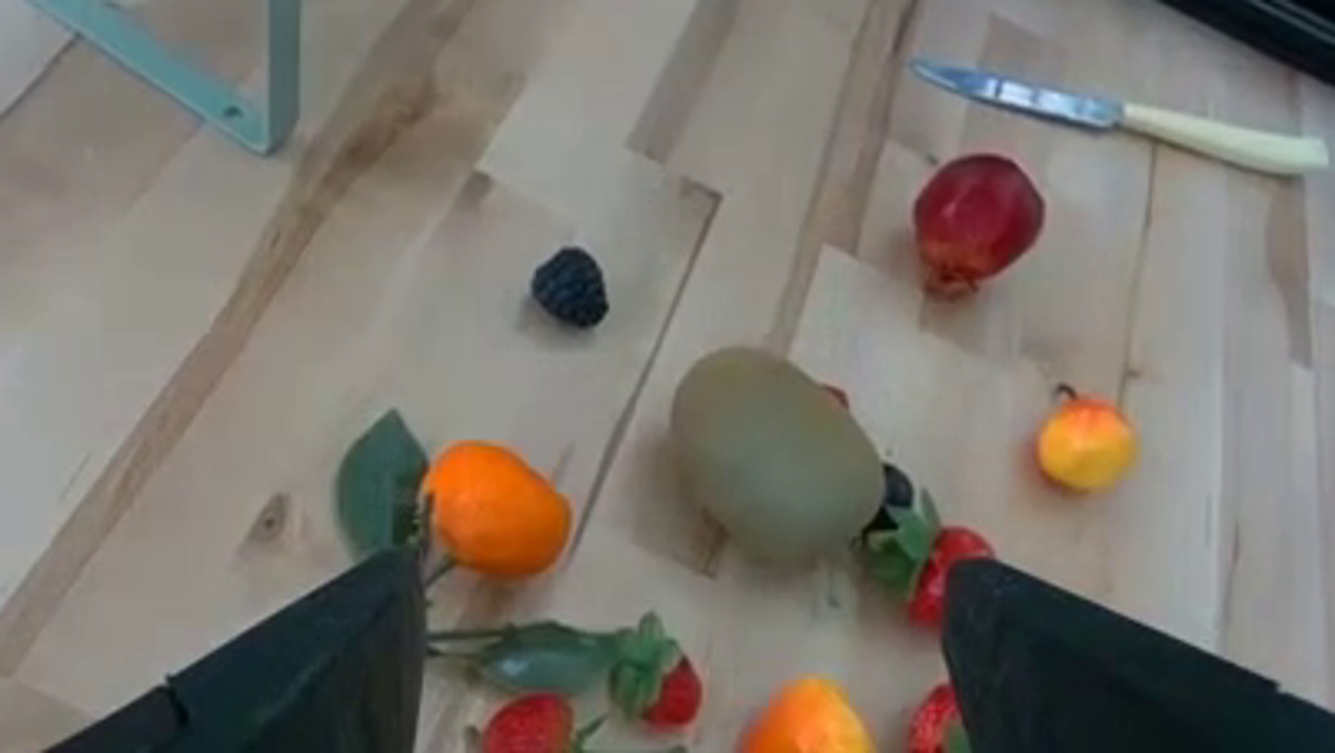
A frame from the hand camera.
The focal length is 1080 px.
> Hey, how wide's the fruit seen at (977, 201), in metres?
roughly 0.047 m
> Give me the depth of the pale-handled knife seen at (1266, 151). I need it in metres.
roughly 0.514 m
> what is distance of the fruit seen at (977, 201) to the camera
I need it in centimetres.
roughly 40.3 cm
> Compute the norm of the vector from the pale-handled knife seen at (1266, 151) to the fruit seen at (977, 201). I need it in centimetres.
roughly 21.7 cm
